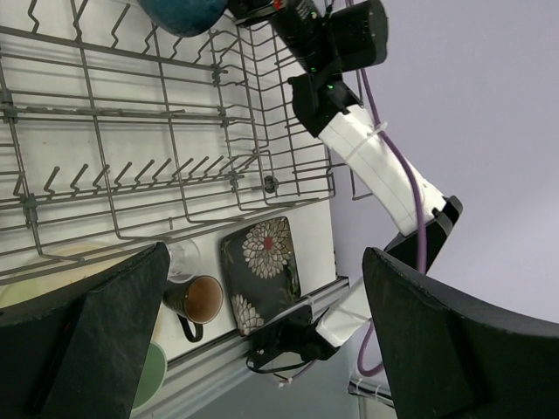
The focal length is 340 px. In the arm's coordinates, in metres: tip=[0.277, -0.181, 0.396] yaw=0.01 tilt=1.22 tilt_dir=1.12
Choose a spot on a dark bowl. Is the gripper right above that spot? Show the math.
Dark bowl: at (185, 17)
Going straight down, the gripper lands at: (21, 249)
Gap right in the picture ≈ 0.071 m
Gap up in the picture ≈ 0.237 m
Picture right, in the arm's axes = (cos(yaw), sin(yaw)) = (cos(0.01), sin(0.01)) = (1.000, 0.010)
Picture up, in the arm's axes = (-sin(yaw), cos(yaw)) = (-0.010, 1.000)
Move = gap right × picture right + gap up × picture up = 0.071 × (1.000, 0.010) + 0.237 × (-0.010, 1.000) = (0.069, 0.238) m
New position = tip + move = (0.277, -0.181) + (0.069, 0.238) = (0.346, 0.057) m
Length of the move = √(0.069² + 0.238²) = 0.248 m
Lined up (within 0.02 m)? 0.248 ≥ 0.02, so no
